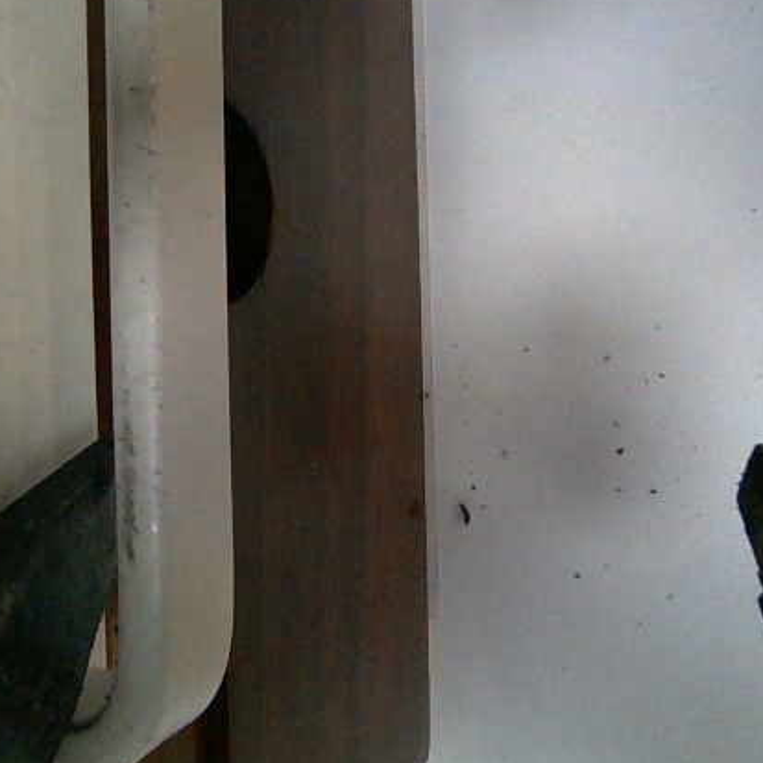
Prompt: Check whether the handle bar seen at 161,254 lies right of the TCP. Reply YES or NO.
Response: NO.

